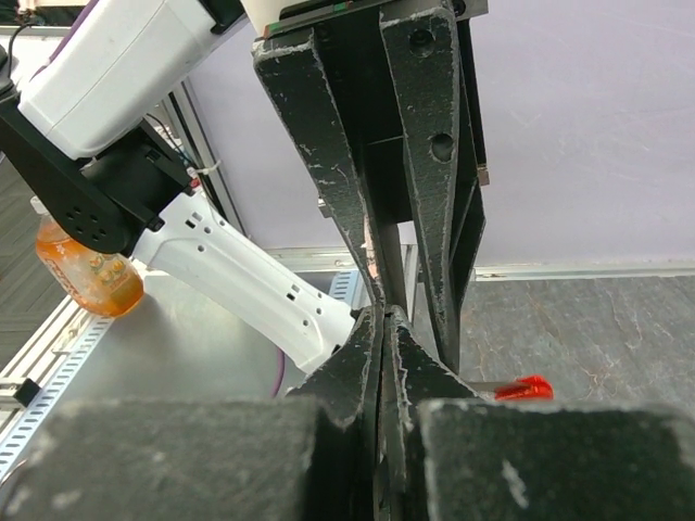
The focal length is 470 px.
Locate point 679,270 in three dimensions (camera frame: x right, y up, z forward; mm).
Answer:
(467, -15, 619)

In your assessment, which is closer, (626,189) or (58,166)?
(58,166)

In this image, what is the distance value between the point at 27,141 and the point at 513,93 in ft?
1.632

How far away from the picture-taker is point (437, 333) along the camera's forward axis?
16.3cm

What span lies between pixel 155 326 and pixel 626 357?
2.115 ft

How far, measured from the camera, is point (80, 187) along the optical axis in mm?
353

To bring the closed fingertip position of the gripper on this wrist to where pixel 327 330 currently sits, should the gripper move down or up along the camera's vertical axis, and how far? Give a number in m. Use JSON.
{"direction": "down", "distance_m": 0.047}

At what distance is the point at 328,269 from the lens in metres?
0.748

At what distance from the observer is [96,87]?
0.305 metres

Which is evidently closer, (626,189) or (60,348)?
(626,189)

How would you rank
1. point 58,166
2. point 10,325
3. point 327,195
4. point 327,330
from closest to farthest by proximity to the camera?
point 327,195
point 58,166
point 327,330
point 10,325

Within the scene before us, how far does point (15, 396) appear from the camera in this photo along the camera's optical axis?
2.097 feet

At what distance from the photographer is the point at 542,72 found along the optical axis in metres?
0.544

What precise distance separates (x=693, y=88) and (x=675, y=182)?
5.19 inches

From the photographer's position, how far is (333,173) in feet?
0.535

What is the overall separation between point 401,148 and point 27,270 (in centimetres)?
263.1

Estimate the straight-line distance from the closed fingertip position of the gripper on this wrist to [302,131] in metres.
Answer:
0.066

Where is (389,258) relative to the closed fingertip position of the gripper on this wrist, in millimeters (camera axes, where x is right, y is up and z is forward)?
(4, 18, 25)

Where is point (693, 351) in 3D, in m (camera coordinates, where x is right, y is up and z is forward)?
(0.409, -0.107, 0.517)

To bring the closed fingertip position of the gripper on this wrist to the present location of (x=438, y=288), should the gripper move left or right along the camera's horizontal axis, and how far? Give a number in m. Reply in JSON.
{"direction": "right", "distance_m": 0.020}

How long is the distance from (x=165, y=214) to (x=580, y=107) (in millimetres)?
493

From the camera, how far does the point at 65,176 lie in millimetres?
348

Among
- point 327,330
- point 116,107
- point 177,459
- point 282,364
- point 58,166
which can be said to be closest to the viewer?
point 177,459

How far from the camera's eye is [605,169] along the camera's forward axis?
1.998 ft

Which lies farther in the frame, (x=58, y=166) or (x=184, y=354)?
(x=184, y=354)

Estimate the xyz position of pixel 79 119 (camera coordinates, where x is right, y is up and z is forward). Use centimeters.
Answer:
(-17.6, 9.3, 32.5)

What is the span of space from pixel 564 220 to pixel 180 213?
0.534 m
